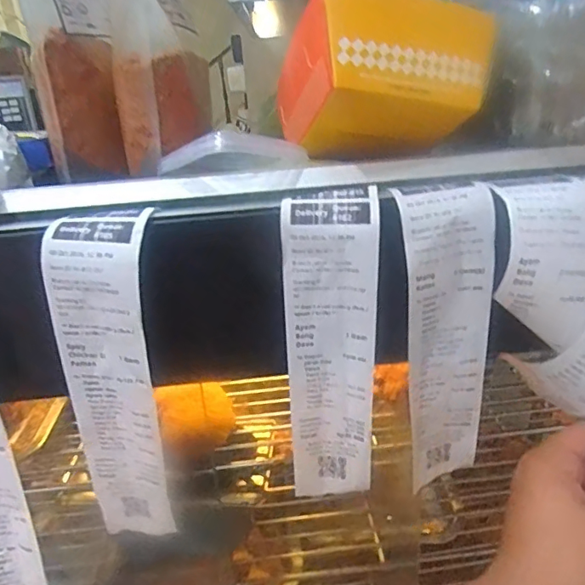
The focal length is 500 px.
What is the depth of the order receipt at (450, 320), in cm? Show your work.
Endpoints: (445, 186), (464, 467)
Real span: about 18.6 cm
Apparent span = sqrt((464 - 445)^2 + (467 - 186)^2) = 282 px
Distance = focal length * real span / apparent span = 500 * 18.6 / 282 = 33.0 cm
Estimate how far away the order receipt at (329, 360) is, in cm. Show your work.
Endpoints: (335, 189), (348, 493)
Real span: about 20.1 cm
Apparent span = sqrt((348 - 335)^2 + (493 - 189)^2) = 304 px
Distance = focal length * real span / apparent span = 500 * 20.1 / 304 = 33.1 cm
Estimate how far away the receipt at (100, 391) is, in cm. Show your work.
Endpoints: (92, 216), (116, 534)
Real span: about 20.6 cm
Apparent span = sqrt((116 - 92)^2 + (534 - 216)^2) = 319 px
Distance = focal length * real span / apparent span = 500 * 20.6 / 319 = 32.3 cm
